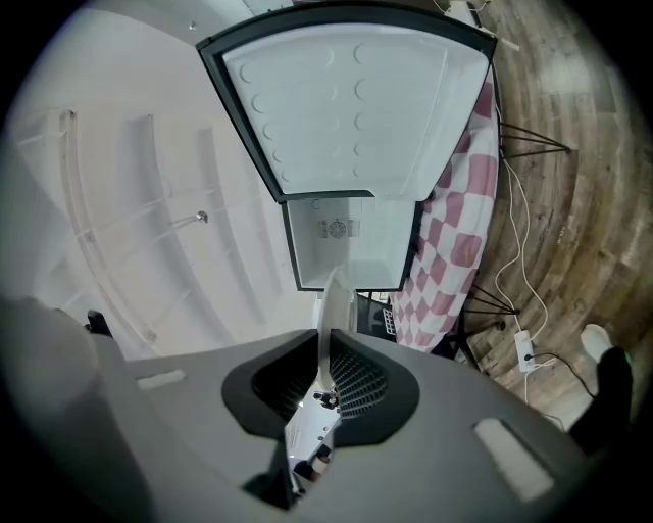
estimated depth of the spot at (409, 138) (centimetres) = 24
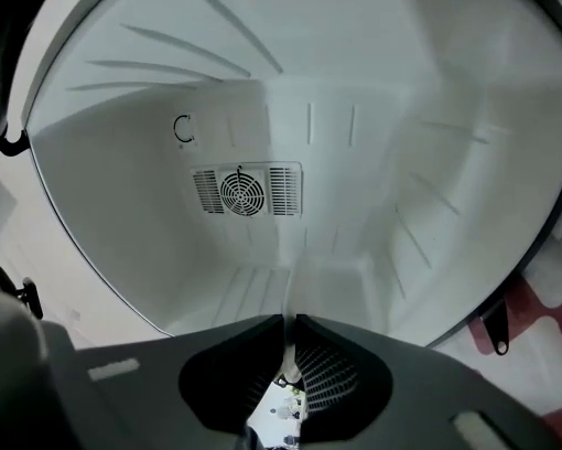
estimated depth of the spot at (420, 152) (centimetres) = 16
